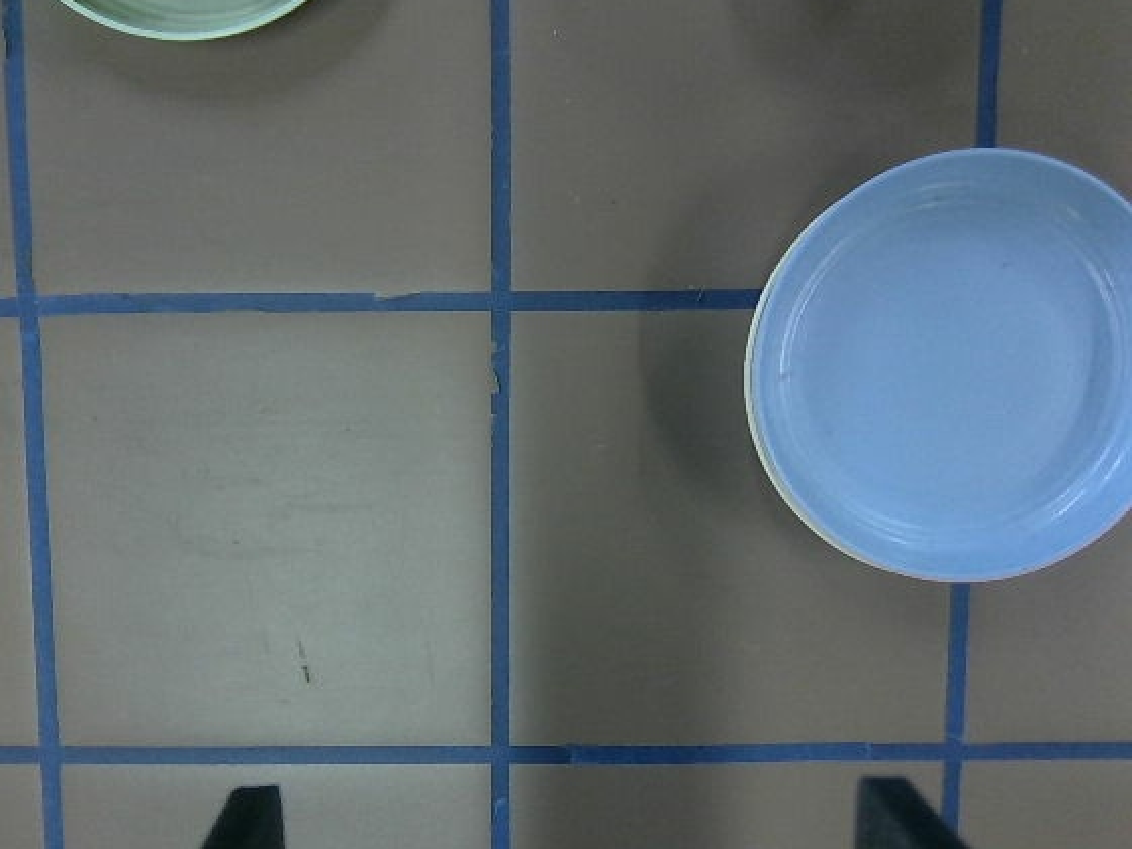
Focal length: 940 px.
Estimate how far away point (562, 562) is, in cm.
49.2
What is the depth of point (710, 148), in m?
0.469
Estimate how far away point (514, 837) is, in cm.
50.7
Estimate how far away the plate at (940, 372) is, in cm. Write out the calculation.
Actual size ≈ 20.5 cm
Opposite edges: (938, 154), (938, 579)
Size in the image = 579 − 154 = 425 px
Depth = focal length × actual size / size in the image = 940 × 20.5 / 425 = 45.3 cm
